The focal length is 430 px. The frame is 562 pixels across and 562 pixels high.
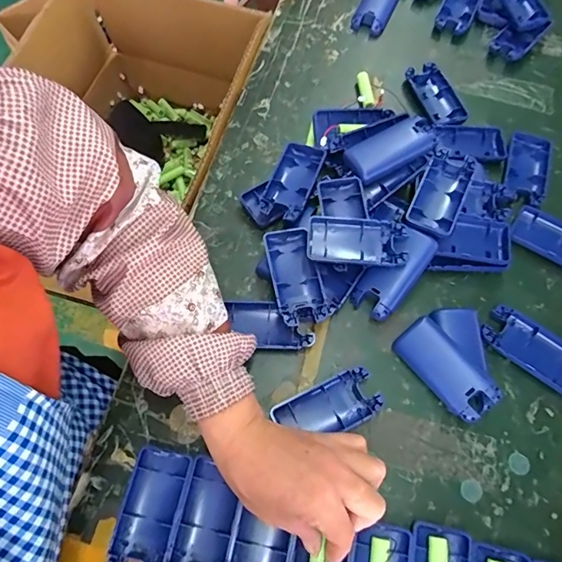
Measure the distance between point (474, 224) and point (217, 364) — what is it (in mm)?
293

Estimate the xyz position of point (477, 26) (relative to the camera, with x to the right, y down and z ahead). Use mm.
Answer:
(271, -350, 592)

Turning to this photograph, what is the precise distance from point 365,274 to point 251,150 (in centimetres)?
19.8

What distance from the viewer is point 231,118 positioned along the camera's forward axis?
1.663ft

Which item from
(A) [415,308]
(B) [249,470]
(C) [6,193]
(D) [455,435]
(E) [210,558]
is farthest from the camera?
(A) [415,308]

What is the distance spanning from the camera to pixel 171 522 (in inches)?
12.95

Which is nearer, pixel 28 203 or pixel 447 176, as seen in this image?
pixel 28 203

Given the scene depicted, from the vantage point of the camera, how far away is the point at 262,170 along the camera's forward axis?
1.572 feet

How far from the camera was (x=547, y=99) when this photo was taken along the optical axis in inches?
21.20

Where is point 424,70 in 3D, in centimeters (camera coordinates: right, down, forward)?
(17.7, -25.8, 52.9)

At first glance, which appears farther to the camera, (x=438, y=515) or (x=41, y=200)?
(x=438, y=515)

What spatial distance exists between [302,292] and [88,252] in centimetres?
18.7

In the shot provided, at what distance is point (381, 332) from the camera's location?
0.41 m

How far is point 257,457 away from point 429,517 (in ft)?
0.53

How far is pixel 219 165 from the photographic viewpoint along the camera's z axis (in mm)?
480

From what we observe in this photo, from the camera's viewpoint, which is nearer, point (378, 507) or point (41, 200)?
point (41, 200)

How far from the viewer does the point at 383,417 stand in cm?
37.8

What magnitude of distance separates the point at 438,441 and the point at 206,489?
20.0 cm

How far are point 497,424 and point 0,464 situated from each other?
1.222 feet

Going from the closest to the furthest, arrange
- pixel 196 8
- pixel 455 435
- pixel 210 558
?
pixel 210 558 < pixel 455 435 < pixel 196 8

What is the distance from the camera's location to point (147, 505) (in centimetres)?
34.2

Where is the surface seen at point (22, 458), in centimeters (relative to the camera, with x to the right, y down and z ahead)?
(-14.1, 9.7, 23.5)

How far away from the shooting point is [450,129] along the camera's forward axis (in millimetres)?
498
